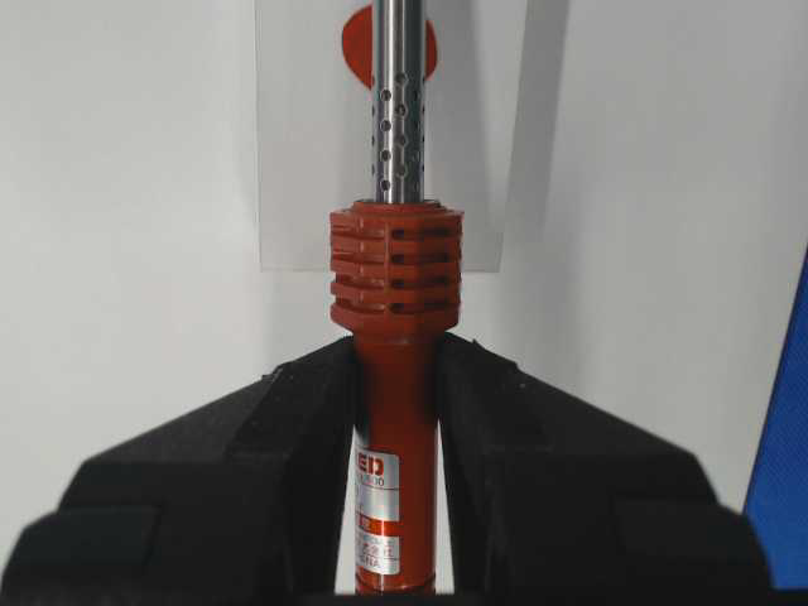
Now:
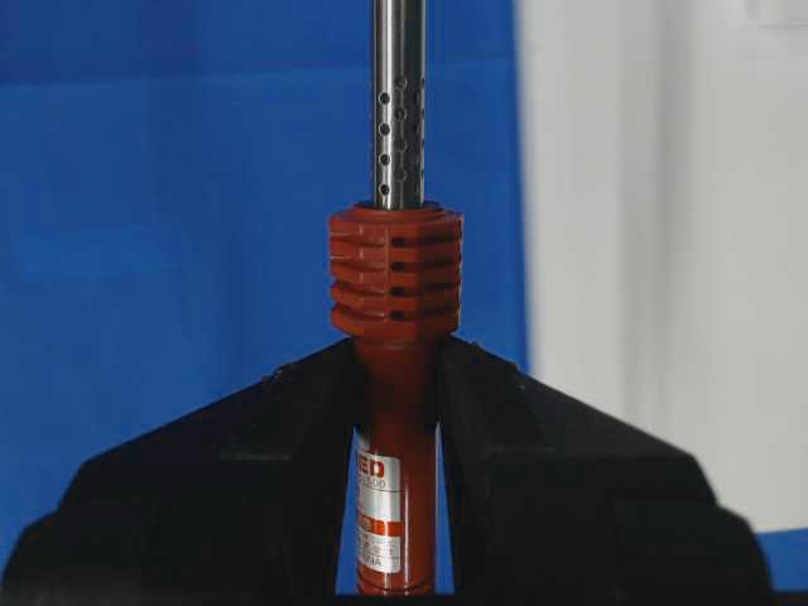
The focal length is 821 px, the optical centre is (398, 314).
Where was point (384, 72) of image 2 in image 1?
moved
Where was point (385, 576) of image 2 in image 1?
moved
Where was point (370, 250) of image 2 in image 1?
moved
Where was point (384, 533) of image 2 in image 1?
moved
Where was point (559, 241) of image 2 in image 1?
hidden
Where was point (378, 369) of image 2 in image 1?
moved
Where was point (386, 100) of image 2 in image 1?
moved
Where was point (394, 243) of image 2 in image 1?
moved
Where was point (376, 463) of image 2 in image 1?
moved
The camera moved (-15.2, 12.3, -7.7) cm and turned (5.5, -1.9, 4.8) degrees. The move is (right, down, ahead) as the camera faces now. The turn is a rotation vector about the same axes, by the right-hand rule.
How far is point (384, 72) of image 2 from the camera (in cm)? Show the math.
In image 1: it moved, so can't triangulate
Depth by eye ≈ 14.4 cm
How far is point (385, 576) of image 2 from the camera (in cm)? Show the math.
In image 1: it moved, so can't triangulate
Depth by eye ≈ 15.8 cm
